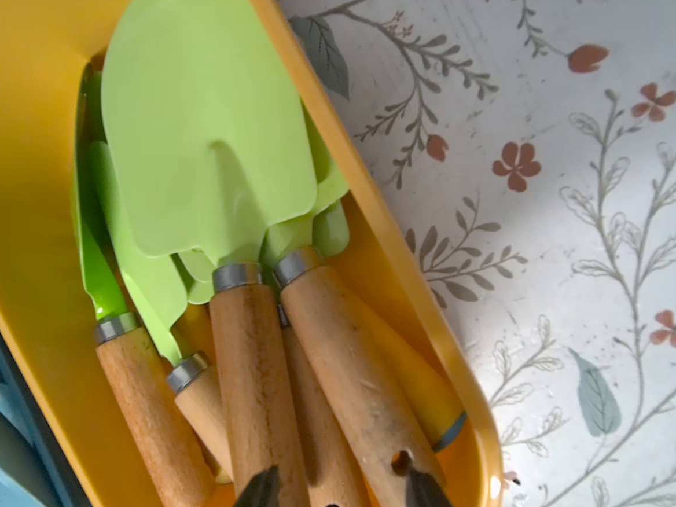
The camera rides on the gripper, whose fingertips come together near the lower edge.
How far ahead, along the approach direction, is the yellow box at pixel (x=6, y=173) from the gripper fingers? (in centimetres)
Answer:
Roughly 11.3 centimetres.
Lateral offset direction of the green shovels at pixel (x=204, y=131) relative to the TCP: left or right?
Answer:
Confirmed: left.
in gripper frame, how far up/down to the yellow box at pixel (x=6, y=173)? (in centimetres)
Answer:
It's 4.7 centimetres up in the gripper's frame.
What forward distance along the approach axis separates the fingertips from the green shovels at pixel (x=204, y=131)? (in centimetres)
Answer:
Looks like 7.8 centimetres.
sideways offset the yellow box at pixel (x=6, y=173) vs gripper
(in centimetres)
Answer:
From here, 15.6 centimetres to the left.
